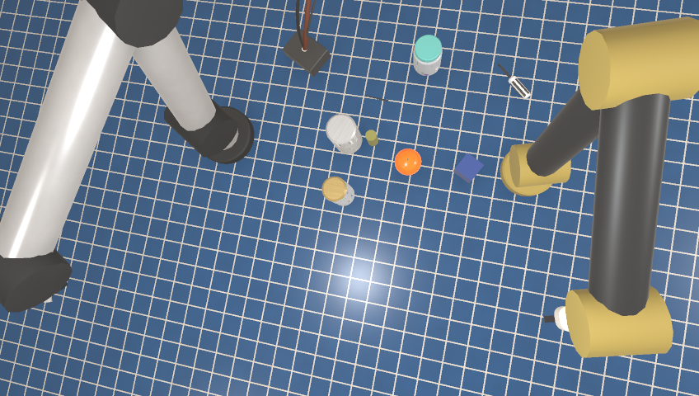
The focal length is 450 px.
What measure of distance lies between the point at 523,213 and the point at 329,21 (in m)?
0.651

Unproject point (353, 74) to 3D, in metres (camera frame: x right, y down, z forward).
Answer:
(0.009, -0.298, 1.096)

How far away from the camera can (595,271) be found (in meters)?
0.567

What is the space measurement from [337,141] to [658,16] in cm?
77.0

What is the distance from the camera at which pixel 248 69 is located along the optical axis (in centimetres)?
113.6

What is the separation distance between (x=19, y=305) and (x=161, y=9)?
1.679 ft

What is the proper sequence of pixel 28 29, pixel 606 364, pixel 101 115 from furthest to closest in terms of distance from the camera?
pixel 28 29 → pixel 606 364 → pixel 101 115

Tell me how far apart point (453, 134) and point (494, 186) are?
5.90 inches

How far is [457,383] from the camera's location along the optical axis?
0.999 meters

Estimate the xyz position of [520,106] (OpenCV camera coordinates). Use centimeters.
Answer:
(39.0, -20.8, 103.3)

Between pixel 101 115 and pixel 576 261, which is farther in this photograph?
pixel 576 261

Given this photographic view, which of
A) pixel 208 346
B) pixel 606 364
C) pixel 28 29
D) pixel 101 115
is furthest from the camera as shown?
pixel 28 29

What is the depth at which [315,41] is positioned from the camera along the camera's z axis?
1073mm

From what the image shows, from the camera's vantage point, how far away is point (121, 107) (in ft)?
3.859

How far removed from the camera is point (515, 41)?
1048 mm

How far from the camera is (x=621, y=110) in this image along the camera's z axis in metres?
0.495

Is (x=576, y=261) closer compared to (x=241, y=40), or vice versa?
(x=576, y=261)

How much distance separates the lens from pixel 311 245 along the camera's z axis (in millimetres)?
1073

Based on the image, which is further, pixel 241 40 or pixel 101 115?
pixel 241 40

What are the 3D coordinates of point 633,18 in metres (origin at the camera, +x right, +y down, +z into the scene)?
(0.637, -0.402, 1.016)

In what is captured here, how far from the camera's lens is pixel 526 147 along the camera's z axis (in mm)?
893

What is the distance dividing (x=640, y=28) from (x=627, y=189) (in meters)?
0.172

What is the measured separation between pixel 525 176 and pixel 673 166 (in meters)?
0.369
